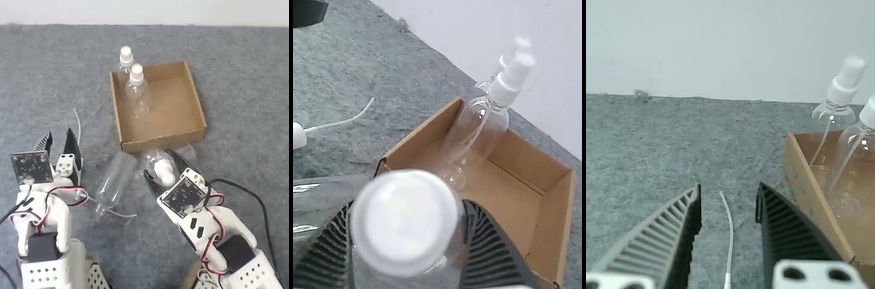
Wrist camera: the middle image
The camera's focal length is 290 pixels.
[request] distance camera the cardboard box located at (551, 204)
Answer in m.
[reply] It's about 0.303 metres away.
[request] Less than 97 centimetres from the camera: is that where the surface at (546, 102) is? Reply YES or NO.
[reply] YES
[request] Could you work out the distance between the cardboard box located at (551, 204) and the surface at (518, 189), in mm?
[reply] About 44 millimetres.
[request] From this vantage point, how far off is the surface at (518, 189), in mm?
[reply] About 339 millimetres.
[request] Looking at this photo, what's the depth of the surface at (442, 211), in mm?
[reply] About 104 millimetres from the camera.
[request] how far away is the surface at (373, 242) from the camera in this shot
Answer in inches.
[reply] About 3.9 inches from the camera.
